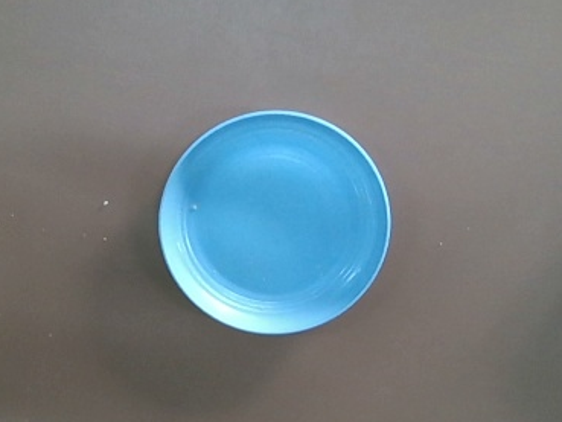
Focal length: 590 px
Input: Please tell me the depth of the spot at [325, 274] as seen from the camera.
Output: 0.541 meters
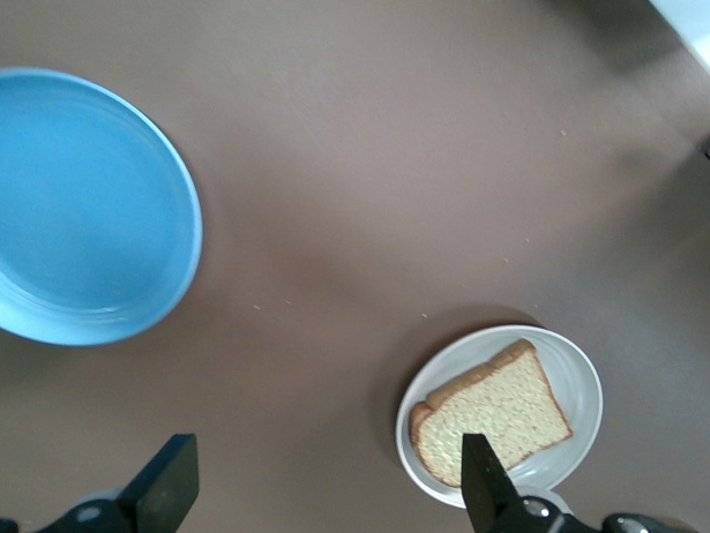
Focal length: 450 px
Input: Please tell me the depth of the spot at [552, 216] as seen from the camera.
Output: 0.388 meters
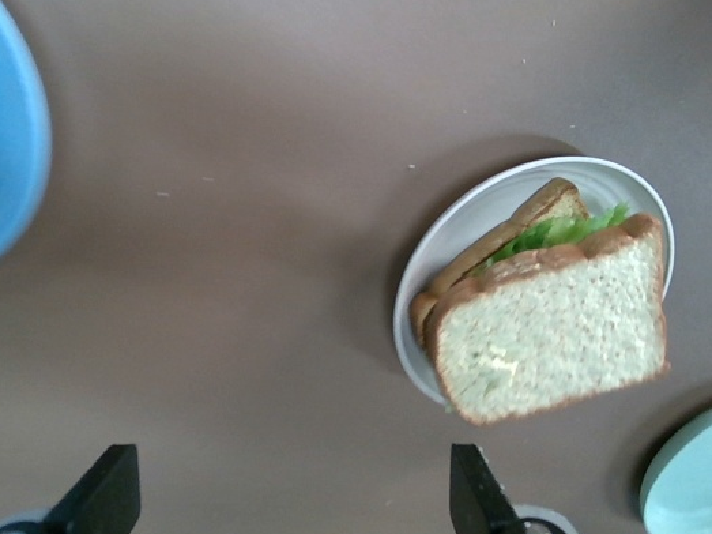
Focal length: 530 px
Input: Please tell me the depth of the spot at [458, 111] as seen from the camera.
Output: 0.312 meters
